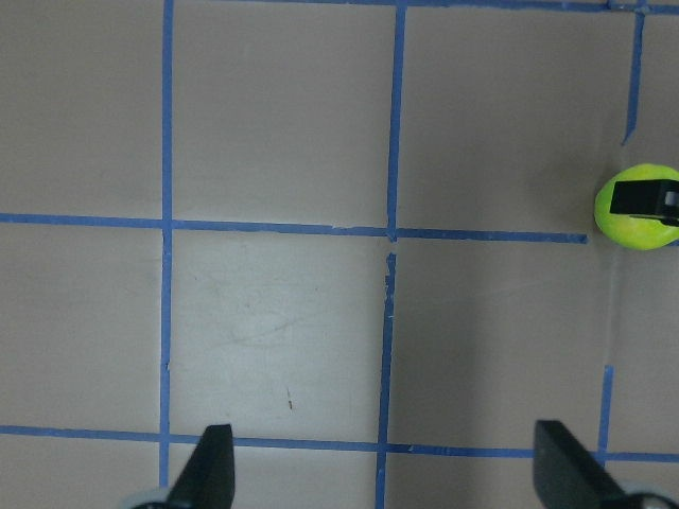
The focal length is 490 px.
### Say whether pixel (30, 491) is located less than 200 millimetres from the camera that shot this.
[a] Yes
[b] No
b

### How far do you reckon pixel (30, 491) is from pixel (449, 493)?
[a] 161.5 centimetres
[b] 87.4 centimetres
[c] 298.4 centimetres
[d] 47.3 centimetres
d

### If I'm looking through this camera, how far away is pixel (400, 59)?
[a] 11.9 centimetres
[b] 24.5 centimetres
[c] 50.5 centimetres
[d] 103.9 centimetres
c

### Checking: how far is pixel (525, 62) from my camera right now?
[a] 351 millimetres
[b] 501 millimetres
b

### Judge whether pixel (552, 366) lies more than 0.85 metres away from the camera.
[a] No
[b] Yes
a

